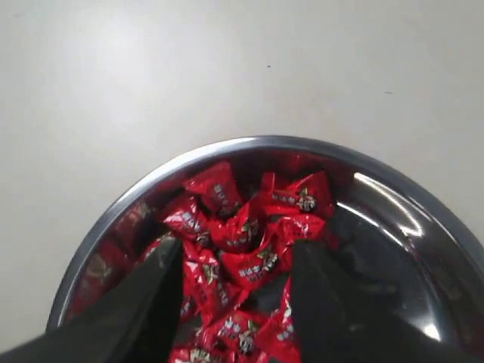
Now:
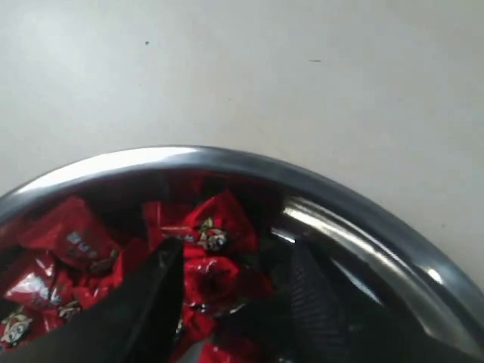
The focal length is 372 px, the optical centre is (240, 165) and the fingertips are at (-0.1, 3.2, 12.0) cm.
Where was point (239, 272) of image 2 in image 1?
[325, 224]
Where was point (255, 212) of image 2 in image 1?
[335, 189]
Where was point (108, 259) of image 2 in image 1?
[232, 207]
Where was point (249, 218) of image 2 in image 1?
[330, 193]
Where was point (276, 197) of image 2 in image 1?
[351, 180]
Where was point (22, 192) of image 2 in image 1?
[192, 153]
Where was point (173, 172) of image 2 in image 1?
[288, 153]
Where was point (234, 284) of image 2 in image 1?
[318, 233]
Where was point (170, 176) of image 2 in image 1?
[285, 156]
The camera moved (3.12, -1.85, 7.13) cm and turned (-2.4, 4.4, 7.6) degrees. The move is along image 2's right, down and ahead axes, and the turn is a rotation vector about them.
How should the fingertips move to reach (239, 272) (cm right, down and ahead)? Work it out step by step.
Match in image 1: (325, 224)
Lens distortion: small
Without the rotation = (325, 224) rotated by (2.4, -4.4, -7.6) degrees = (301, 198)
Parallax in y = 198 - 272 = -74 px
Pixels from centre = 198 - 165 = 33 px
Depth = (focal length * move down - pixels from centre * move ahead) / parallax = (372 * (-1.85) - 33 * 7.13) / (-74) = (-688.2 - 235.29) / (-74) = -923.49 / (-74) = 12.5 cm
Right of the camera = (x - centre x) * depth / focal length = (239 - 240) * 12.5 / 372 = 0.0 cm
Down from the camera = (y - centre y) * depth / focal length = (272 - 165) * 12.5 / 372 = 3.6 cm
Offset = (right, down, depth) - fingertips = (0.0, 3.6, 12.5) - (-0.1, 3.2, 12.0) = (0.1, 0.4, 0.5) cm
Is that point where the fingertips would close? yes
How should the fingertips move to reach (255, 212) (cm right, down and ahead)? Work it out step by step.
Match in image 1: (335, 189)
Lens distortion: small
Without the rotation = (335, 189) rotated by (2.4, -4.4, -7.6) degrees = (306, 162)
Parallax in x = 306 - 255 = 51 px
Pixels from centre = 306 - 240 = 66 px
Depth = (focal length * move right - pixels from centre * move ahead) / parallax = (372 * 3.12 - 66 * 7.13) / 51 = (1160.64 - 470.58) / 51 = 690.06 / 51 = 13.5 cm
Right of the camera = (x - centre x) * depth / focal length = (255 - 240) * 13.5 / 372 = 0.5 cm
Down from the camera = (y - centre y) * depth / focal length = (212 - 165) * 13.5 / 372 = 1.7 cm
Offset = (right, down, depth) - fingertips = (0.5, 1.7, 13.5) - (-0.1, 3.2, 12.0) = (0.6, -1.5, 1.5) cm
Is that point where the fingertips would close? no
